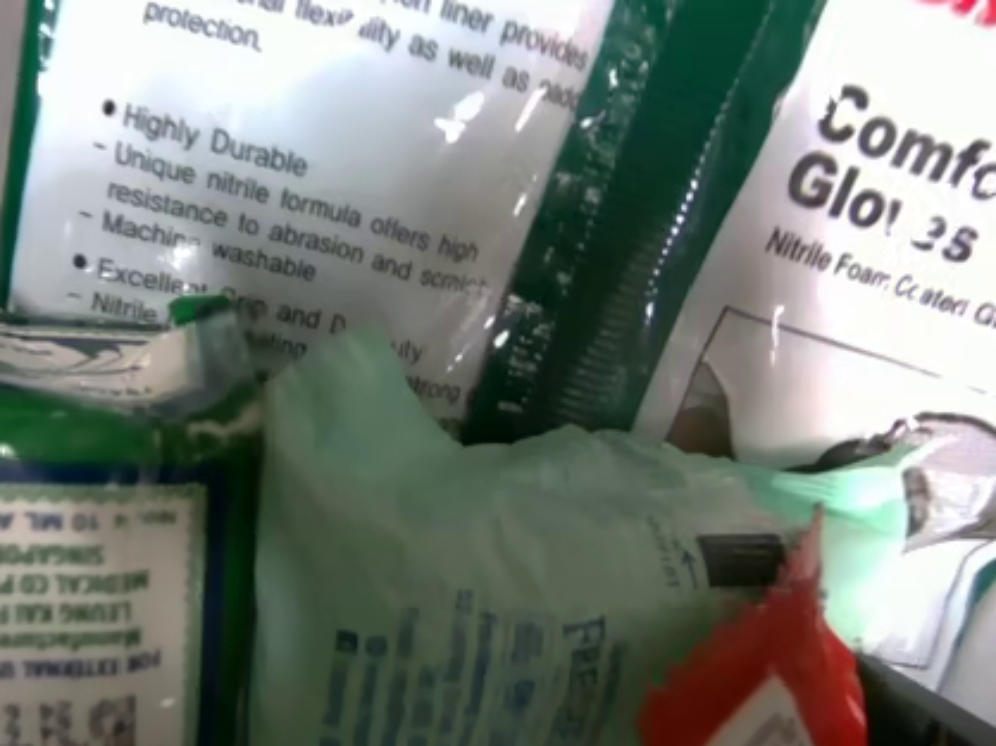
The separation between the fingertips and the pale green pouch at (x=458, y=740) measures 2.4 cm.
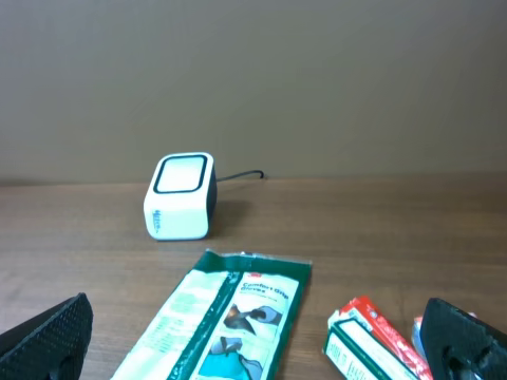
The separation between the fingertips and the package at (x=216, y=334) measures 23.2 cm.
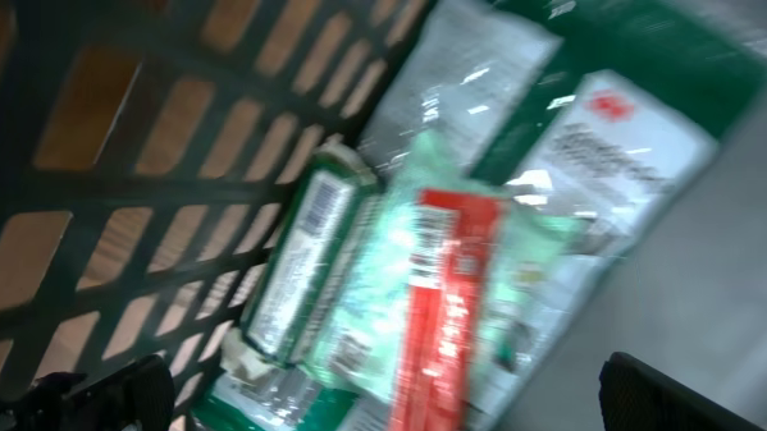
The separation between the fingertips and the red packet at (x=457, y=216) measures 8.4 cm.
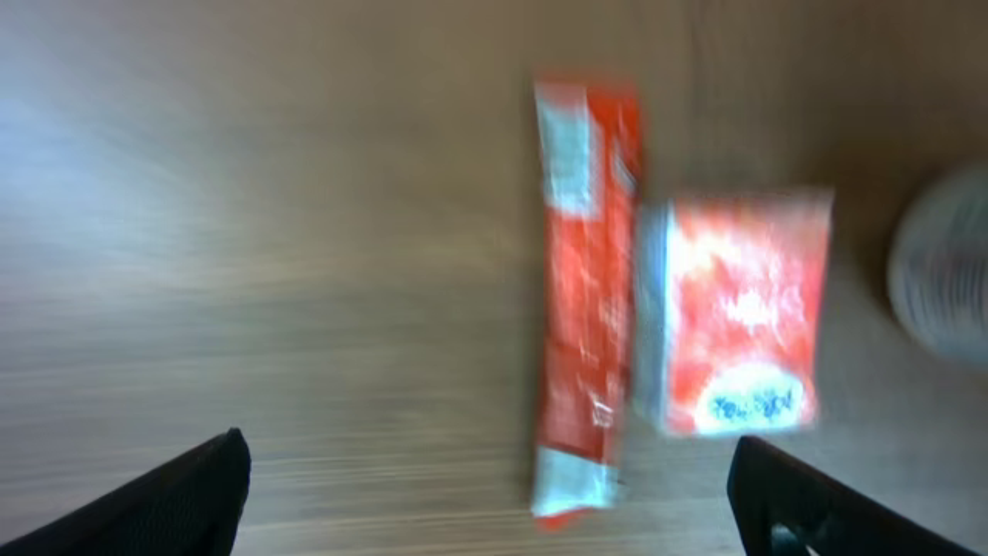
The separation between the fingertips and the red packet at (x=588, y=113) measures 11.3 cm.
